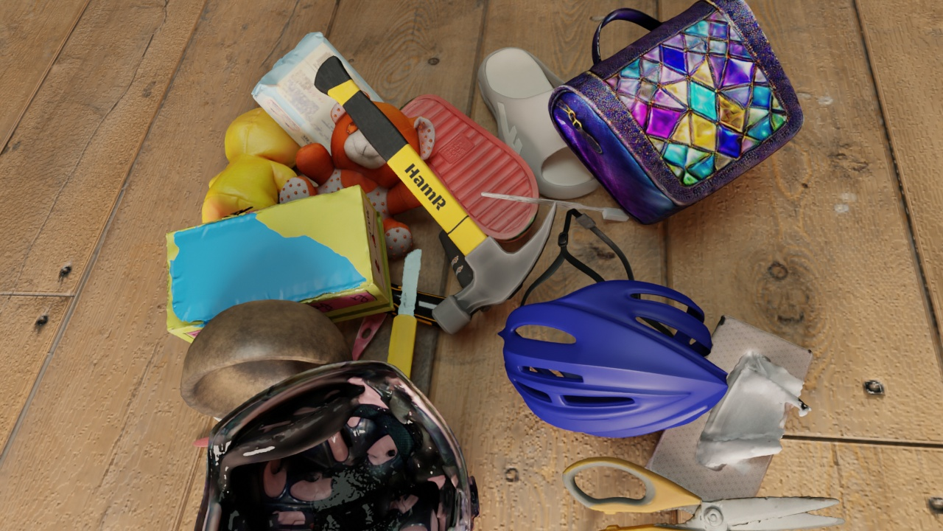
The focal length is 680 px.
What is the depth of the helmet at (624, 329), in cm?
62.7
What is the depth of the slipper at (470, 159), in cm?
81.8
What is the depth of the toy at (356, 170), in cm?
78.7
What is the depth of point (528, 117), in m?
0.80
